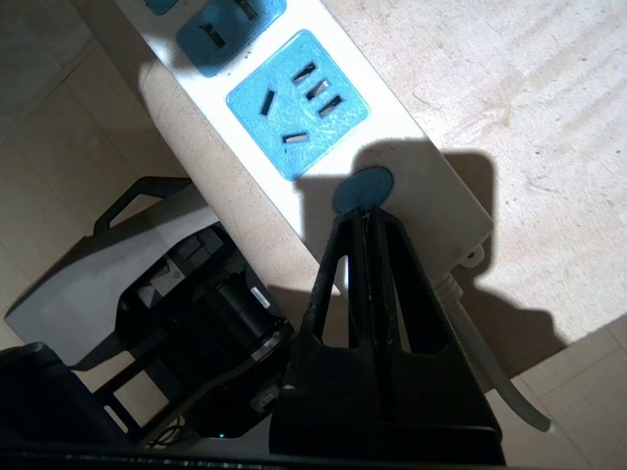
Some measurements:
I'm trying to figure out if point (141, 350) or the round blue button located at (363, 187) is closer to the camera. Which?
The round blue button located at (363, 187), by the look of it.

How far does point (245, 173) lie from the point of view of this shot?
Roughly 16 centimeters.

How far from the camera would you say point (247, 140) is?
It's about 15 centimeters away.

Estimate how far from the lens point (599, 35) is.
13 centimeters, roughly.

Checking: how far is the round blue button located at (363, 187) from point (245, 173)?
I'd say 5 centimeters.

